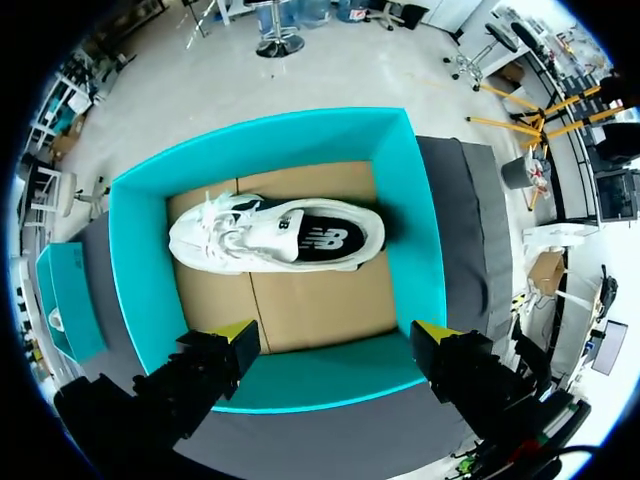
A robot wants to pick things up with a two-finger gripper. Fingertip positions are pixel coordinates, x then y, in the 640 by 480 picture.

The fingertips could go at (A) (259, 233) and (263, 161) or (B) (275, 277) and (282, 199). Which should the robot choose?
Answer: B

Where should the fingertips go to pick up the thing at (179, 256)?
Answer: [[268, 198], [276, 276]]

